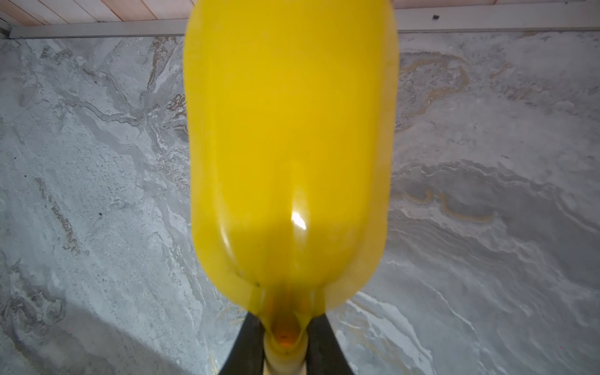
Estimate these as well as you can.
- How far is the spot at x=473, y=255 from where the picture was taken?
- The depth is 12.6 centimeters.
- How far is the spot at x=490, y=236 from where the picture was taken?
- The depth is 12.5 centimeters.
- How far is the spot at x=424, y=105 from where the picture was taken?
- The depth is 14.6 centimeters.
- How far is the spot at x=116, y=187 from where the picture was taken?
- The depth is 21.4 centimeters.
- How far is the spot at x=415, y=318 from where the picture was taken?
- The depth is 12.9 centimeters.
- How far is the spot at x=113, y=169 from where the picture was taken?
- The depth is 21.9 centimeters.
